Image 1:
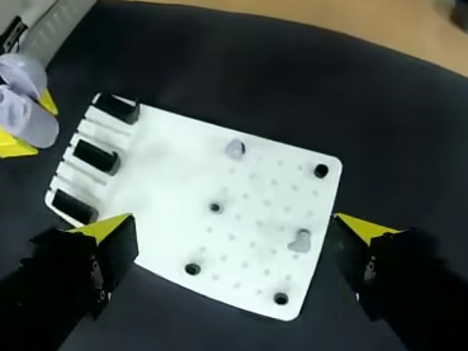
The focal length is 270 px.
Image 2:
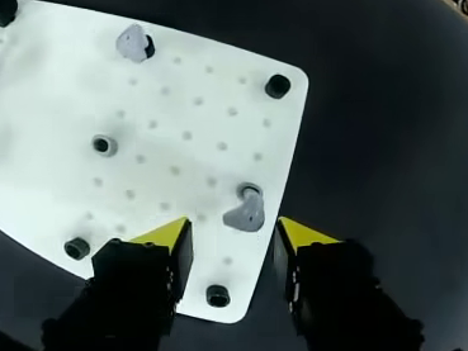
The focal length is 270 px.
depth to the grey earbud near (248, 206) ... 0.11 m.
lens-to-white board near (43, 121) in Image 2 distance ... 0.13 m.
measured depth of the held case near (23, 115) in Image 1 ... 0.10 m.
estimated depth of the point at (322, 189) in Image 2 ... 0.16 m.
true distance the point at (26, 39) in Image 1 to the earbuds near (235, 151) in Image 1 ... 0.36 m.
